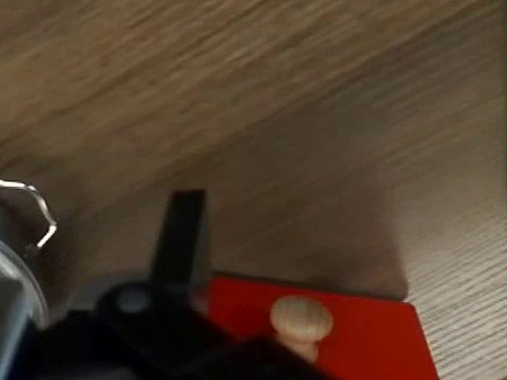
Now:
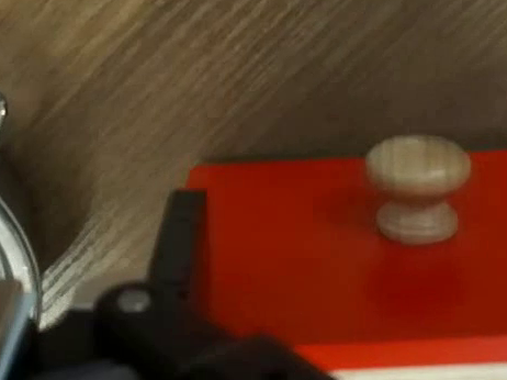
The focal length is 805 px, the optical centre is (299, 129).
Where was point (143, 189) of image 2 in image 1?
hidden
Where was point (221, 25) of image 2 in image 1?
[206, 195]
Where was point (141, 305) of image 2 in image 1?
on the gripper
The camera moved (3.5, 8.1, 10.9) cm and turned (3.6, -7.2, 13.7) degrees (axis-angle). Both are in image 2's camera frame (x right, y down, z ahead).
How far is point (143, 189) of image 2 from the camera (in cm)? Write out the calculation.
Match in image 1: hidden, so can't triangulate
Depth ~ 24.3 cm
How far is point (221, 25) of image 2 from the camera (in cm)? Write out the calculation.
Match in image 1: (206, 195)
Lens distortion: small
Corrected for the turn = (206, 195) rotated by (-3.6, 7.2, -13.7) degrees = (331, 254)
Parallax in y = 254 - 25 = 229 px
Pixels from centre = 254 - 129 = 125 px
Depth = (focal length * move down - pixels from centre * move ahead) / parallax = (805 * 8.1 - 125 * 10.9) / 229 = (6520.5 - 1362.5) / 229 = 5158 / 229 = 22.5 cm
